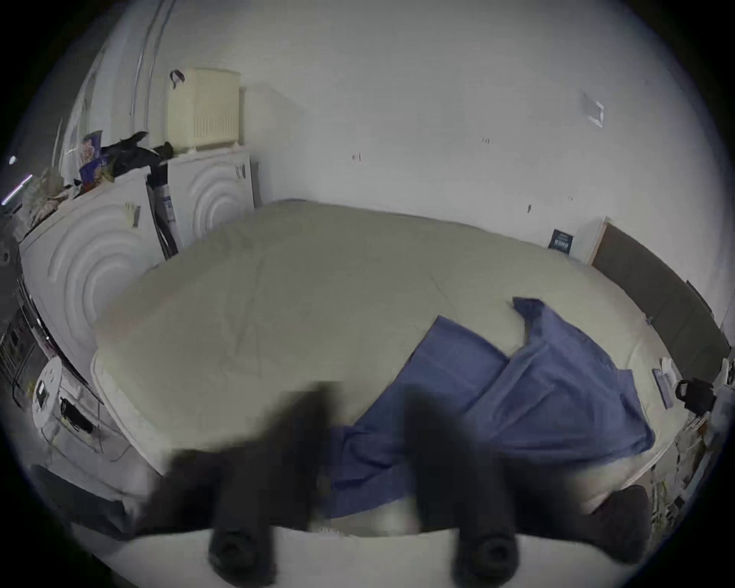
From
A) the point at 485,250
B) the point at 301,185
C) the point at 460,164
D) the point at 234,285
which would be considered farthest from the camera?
the point at 301,185

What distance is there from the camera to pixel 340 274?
1.642 feet

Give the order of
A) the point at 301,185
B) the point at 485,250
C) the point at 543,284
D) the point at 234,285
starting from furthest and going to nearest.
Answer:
the point at 301,185 → the point at 485,250 → the point at 543,284 → the point at 234,285

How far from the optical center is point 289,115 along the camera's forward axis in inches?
34.32

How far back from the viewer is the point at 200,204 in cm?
69.7

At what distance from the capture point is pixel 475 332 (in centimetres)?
37.9

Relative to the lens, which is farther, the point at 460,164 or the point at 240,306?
the point at 460,164

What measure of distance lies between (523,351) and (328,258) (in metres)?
0.496

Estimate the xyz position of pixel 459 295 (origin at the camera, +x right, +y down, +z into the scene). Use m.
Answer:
(0.211, 0.002, 0.473)

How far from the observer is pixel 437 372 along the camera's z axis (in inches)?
11.96

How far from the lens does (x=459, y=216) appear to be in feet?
3.405

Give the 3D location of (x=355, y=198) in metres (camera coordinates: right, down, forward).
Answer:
(-0.070, -0.520, 1.101)

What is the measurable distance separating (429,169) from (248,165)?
0.961 metres

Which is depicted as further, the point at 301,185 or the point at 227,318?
the point at 301,185

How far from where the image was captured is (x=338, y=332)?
358mm

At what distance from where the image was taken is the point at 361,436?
8.77 inches

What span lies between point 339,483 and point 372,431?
0.080 m

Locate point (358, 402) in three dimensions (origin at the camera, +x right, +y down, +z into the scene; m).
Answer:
(-0.012, 0.141, 0.263)

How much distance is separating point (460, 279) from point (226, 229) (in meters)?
0.841

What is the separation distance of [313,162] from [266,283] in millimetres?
903

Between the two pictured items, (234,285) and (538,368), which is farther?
(234,285)

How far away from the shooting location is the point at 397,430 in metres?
0.233

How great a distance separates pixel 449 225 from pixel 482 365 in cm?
81.1
